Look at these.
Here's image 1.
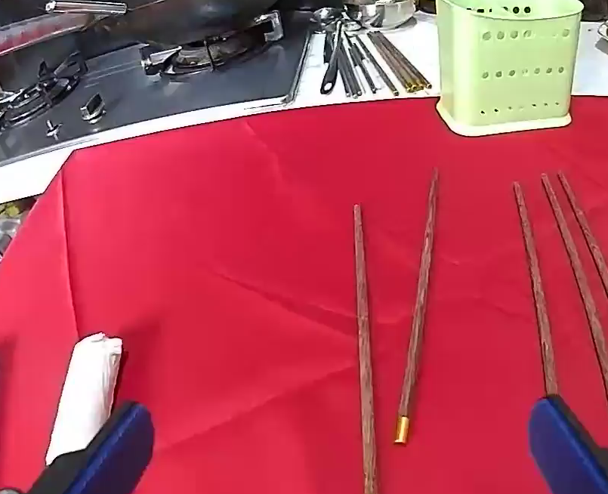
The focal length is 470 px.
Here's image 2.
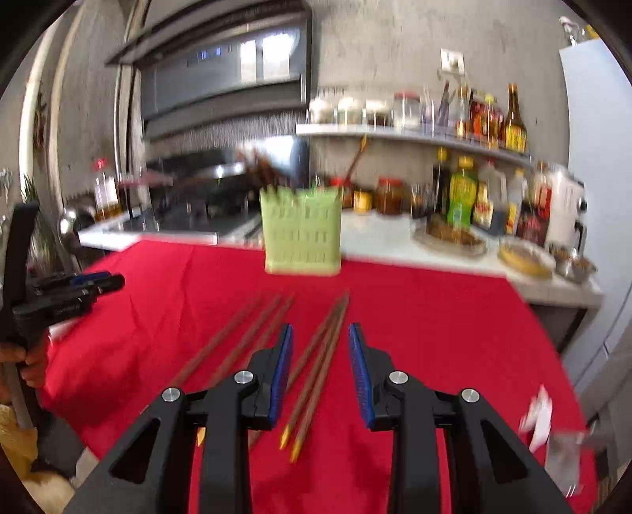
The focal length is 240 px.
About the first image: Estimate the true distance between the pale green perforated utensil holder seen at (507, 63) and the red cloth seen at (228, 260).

317 millimetres.

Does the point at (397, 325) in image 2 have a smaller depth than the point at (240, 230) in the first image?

Yep.

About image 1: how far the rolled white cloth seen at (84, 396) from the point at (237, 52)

593 millimetres.

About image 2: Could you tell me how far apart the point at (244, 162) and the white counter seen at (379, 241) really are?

670 millimetres.

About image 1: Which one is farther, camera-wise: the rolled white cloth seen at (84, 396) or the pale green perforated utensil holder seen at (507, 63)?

The pale green perforated utensil holder.

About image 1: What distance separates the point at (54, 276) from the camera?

408 millimetres.

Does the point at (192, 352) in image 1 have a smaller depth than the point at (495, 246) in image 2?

Yep.

